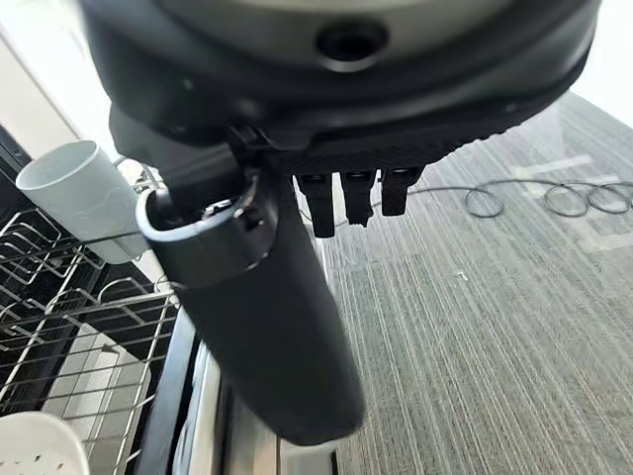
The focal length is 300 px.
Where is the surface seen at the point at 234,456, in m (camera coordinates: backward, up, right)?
(-0.158, -0.112, -0.044)

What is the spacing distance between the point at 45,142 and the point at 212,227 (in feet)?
1.631

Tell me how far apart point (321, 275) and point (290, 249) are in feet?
0.060

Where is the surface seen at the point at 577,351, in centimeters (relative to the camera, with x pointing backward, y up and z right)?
(-61.0, -21.8, 53.3)

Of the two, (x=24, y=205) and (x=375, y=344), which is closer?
(x=24, y=205)

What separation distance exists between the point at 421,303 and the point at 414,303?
0.017 metres

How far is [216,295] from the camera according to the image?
0.061 metres

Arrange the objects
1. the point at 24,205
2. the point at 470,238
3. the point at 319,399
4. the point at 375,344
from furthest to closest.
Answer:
the point at 470,238, the point at 375,344, the point at 24,205, the point at 319,399

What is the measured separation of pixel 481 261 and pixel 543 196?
1.105ft

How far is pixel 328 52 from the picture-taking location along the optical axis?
0.046m

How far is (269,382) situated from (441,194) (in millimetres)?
1059

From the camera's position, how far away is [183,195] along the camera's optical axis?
0.199 ft

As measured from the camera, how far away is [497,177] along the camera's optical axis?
102.0 cm

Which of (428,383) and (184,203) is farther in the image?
(428,383)

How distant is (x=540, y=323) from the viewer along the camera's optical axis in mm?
665

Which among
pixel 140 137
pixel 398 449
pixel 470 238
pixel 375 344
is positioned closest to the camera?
pixel 140 137

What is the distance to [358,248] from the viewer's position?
92.4cm

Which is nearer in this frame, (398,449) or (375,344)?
(398,449)

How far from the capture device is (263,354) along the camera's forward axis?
7.0 cm

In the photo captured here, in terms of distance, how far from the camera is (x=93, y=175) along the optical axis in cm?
27.9

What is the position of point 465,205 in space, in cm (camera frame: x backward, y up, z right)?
(-96.1, 13.0, 47.7)

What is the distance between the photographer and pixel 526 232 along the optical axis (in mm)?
840

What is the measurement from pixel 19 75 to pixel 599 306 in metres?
1.105
